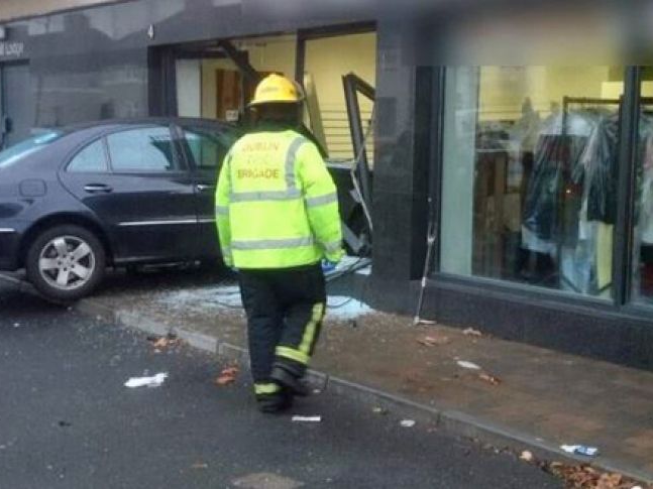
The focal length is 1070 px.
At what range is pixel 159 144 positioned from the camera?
9710 mm

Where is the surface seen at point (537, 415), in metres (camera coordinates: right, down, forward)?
(1.14, 0.93, 5.87)

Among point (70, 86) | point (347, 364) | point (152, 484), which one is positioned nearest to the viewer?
point (152, 484)

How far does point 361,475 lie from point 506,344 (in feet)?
8.82

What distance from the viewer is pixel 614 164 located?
733cm

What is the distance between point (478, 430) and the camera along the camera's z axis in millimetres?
5668

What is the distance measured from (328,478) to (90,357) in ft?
9.76

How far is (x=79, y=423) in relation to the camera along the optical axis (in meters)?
5.90

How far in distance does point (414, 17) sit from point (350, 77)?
181 centimetres

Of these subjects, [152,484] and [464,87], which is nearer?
[152,484]

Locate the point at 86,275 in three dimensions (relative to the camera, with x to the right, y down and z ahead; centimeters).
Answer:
(-209, 27, 927)

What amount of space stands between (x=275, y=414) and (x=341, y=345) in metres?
1.42

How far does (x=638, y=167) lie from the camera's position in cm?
709

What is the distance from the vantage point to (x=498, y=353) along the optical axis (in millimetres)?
7282

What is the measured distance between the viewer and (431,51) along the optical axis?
792 centimetres

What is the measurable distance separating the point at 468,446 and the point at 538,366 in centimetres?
149

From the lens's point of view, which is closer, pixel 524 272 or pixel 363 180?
pixel 524 272

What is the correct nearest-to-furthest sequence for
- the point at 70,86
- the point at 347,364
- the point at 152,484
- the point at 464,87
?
1. the point at 152,484
2. the point at 347,364
3. the point at 464,87
4. the point at 70,86

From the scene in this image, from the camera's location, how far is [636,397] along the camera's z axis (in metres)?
6.23

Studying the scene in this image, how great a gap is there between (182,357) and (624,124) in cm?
336

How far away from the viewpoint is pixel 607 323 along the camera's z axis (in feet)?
23.0

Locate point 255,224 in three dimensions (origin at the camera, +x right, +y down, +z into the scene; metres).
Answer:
(-0.40, -0.11, 6.03)

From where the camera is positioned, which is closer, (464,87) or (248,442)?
(248,442)
